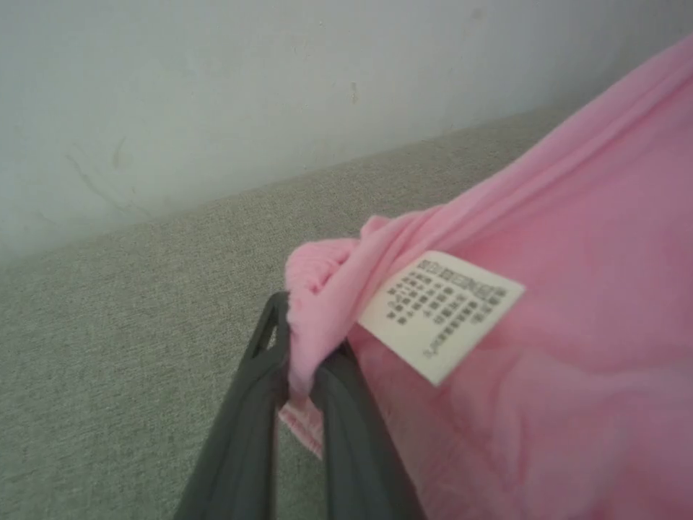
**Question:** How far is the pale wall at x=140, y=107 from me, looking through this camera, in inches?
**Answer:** around 11.1 in

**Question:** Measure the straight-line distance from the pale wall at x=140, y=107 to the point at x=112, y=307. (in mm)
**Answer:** around 192 mm

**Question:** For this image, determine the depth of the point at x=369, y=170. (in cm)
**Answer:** around 25.7 cm

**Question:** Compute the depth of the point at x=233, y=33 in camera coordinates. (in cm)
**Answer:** around 26.6 cm

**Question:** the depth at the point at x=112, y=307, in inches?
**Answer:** around 7.0 in

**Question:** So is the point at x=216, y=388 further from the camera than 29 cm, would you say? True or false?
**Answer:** false

